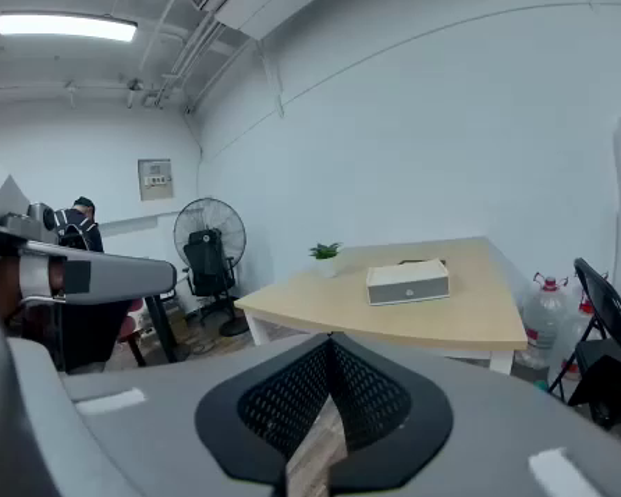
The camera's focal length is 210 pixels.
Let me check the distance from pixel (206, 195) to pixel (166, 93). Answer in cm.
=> 153.2 cm
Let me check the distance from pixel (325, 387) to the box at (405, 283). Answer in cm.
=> 54.3 cm
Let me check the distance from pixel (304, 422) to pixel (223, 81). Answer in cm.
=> 324.8 cm
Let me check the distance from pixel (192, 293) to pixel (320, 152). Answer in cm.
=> 227.3 cm
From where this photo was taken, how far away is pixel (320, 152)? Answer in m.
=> 1.587 m
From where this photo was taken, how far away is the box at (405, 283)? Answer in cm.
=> 57.1 cm
